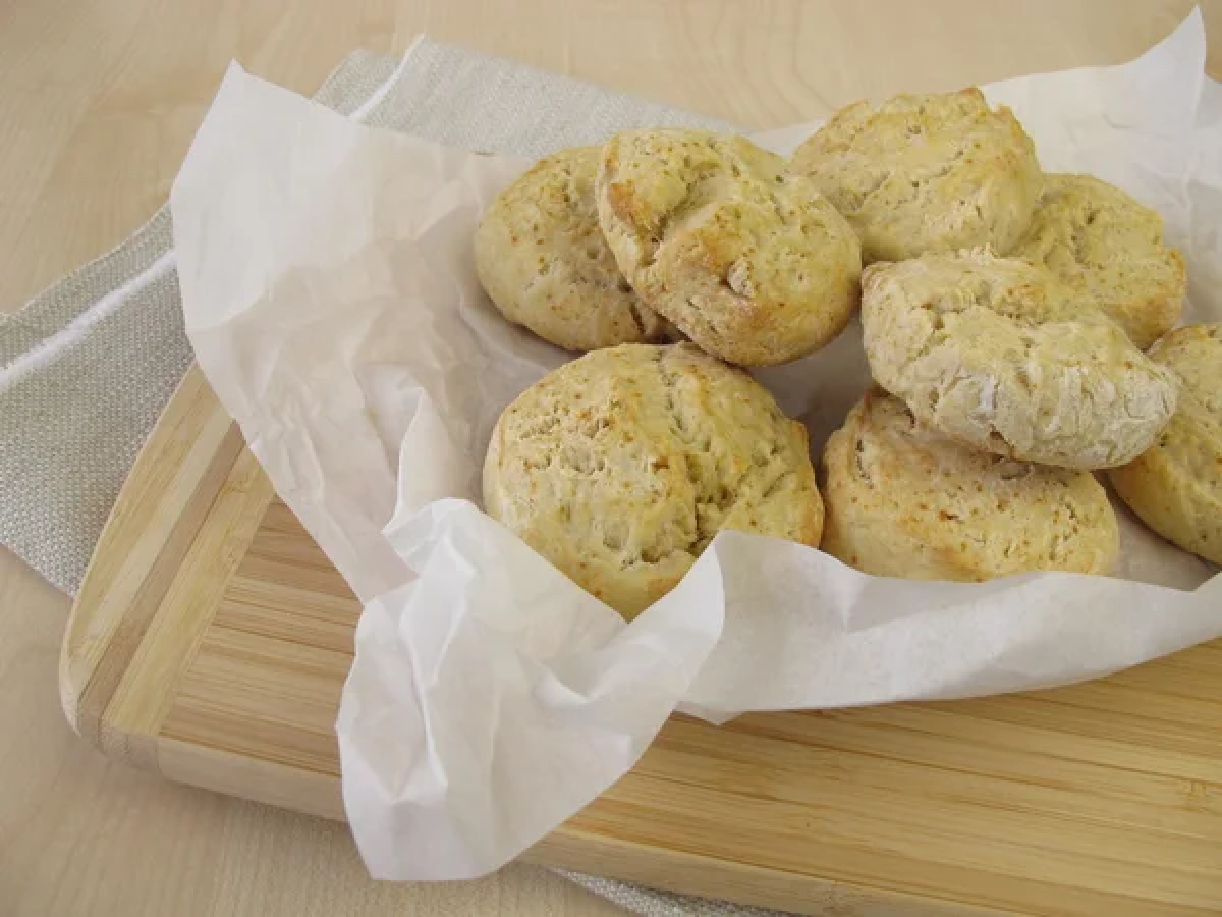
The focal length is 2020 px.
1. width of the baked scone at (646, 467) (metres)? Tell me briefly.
Probably around 0.072m.
